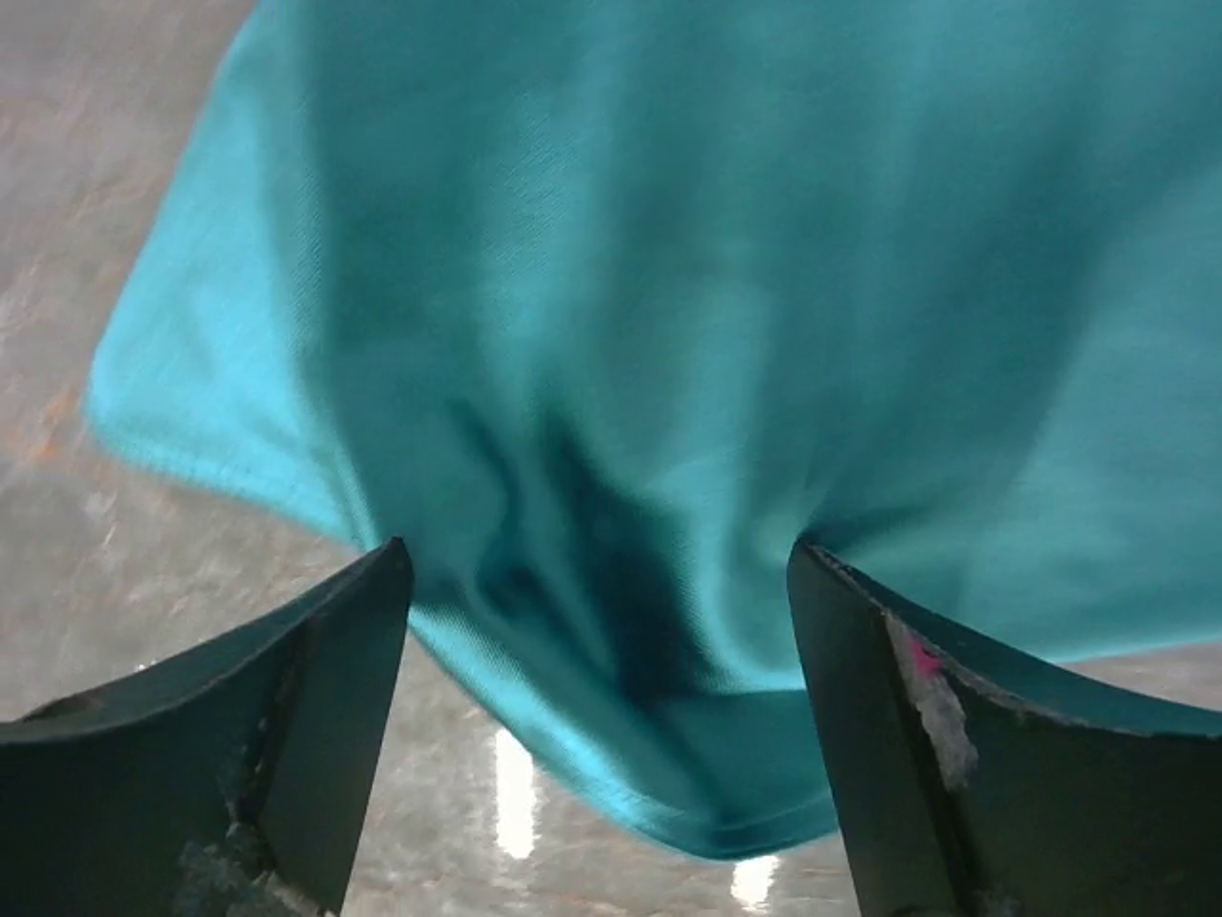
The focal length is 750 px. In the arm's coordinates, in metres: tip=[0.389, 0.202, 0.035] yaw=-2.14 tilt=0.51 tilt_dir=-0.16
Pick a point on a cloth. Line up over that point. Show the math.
Cloth: at (592, 297)
Going straight down, the gripper lands at: (608, 540)
Gap right in the picture ≈ -0.002 m
Gap up in the picture ≈ 0.051 m
Picture right, in the arm's axes = (cos(yaw), sin(yaw)) = (cos(-2.14), sin(-2.14)) = (-0.539, -0.842)
Picture up, in the arm's axes = (-sin(yaw), cos(yaw)) = (0.842, -0.539)
Move = gap right * picture right + gap up * picture up = -0.002 * (-0.539, -0.842) + 0.051 * (0.842, -0.539) = (0.044, -0.026) m
Goal = tip + move = (0.389, 0.202) + (0.044, -0.026) = (0.433, 0.176) m
Length of the move = sqrt(0.044^2 + (-0.026)^2) = 0.051 m
Lined up to begin with (within 0.02 m)? 0.051 >= 0.02, so no
